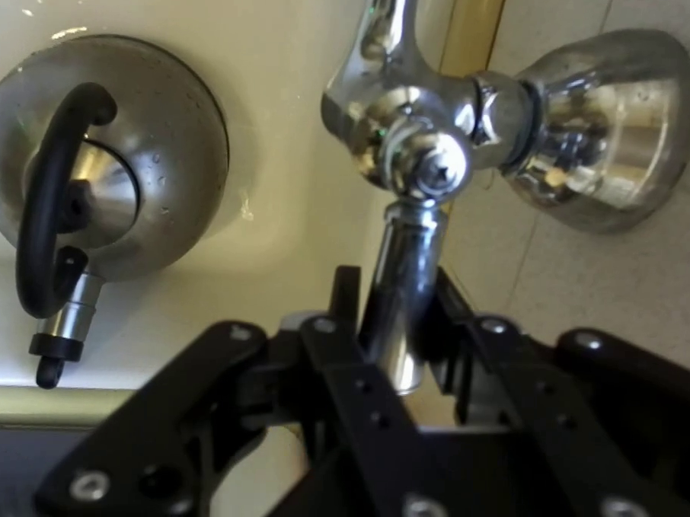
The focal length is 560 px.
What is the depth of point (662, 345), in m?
0.178
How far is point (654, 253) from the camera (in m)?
0.182
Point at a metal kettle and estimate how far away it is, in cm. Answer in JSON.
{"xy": [100, 146], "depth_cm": 35.6}
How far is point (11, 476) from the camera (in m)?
0.374
